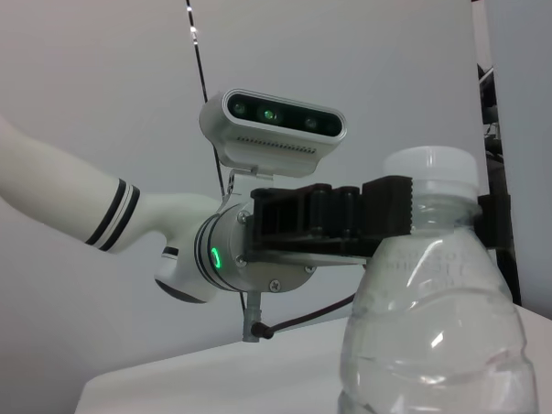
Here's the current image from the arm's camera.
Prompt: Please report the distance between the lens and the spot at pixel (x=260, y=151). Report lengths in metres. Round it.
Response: I'd estimate 0.34 metres.

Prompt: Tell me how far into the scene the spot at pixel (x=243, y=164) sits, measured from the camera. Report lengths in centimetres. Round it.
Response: Maybe 36 centimetres.

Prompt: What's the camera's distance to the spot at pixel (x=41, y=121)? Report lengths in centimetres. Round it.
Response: Somewhere near 73 centimetres.

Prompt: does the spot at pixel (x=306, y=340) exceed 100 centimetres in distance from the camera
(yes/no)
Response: No.

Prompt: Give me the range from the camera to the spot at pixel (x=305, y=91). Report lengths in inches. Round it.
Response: Roughly 31 inches from the viewpoint.

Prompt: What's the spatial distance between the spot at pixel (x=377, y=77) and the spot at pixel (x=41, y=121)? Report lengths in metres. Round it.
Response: Close to 0.46 metres.

